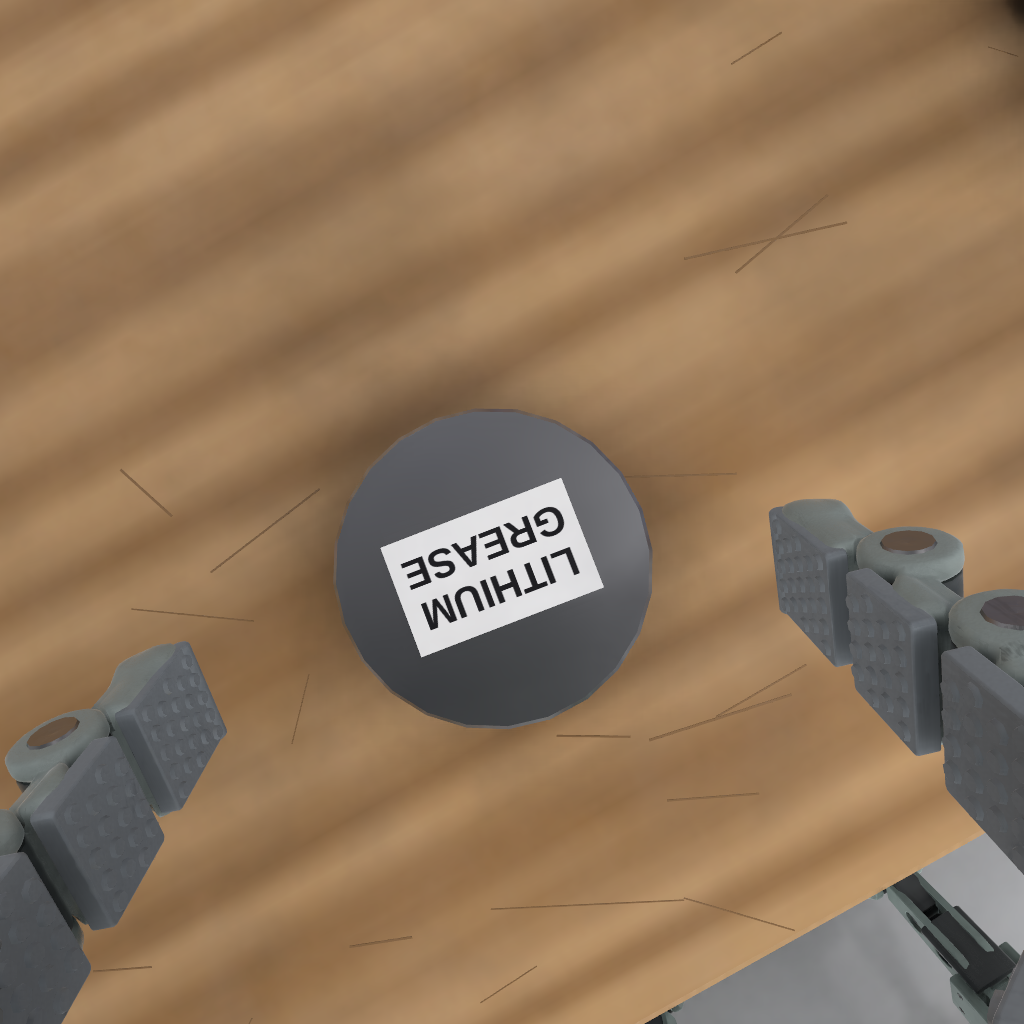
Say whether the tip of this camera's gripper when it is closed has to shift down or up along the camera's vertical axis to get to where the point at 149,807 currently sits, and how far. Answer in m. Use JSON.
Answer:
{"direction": "down", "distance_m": 0.027}

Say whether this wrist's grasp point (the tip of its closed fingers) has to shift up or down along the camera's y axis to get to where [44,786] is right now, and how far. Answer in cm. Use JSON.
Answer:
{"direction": "down", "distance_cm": 1.8}

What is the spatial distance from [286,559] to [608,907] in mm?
162

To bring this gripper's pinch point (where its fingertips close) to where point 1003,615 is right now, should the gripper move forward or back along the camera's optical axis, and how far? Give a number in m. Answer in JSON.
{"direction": "back", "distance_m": 0.056}

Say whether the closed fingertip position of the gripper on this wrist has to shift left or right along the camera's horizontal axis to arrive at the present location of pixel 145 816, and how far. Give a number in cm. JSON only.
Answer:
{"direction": "left", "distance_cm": 5.5}

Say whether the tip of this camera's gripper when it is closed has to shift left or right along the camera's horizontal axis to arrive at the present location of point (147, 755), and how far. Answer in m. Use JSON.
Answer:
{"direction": "left", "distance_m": 0.058}

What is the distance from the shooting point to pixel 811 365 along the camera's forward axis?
254mm

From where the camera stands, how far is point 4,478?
0.26 meters

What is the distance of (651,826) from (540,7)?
289 millimetres

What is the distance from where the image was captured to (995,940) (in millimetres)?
1008

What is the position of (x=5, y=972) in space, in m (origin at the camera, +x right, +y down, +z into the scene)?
(-0.061, 0.055, 0.088)

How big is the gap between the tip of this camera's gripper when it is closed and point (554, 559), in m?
0.04

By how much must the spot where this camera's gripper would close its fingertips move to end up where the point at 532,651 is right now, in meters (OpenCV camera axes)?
(0.010, 0.013, 0.040)

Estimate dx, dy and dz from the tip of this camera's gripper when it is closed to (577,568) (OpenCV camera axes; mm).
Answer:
(22, -8, 40)

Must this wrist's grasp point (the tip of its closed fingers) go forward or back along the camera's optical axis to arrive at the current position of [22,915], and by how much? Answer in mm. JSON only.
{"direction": "back", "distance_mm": 55}

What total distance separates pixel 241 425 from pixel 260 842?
0.14 m

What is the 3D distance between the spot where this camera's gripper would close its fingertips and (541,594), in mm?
42

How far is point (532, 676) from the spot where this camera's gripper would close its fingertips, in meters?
0.04

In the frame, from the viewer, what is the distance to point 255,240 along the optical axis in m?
0.26

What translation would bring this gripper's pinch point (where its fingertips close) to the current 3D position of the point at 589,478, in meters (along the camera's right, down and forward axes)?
(0.025, -0.031, 0.041)
